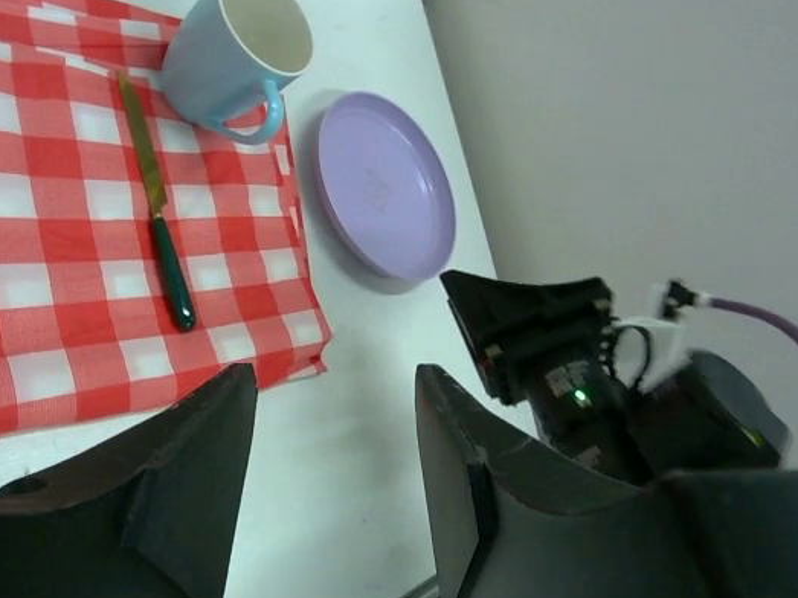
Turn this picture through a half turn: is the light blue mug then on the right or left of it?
right
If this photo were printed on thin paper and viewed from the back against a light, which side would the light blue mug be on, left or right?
right
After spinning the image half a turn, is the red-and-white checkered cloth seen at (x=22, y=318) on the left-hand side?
no
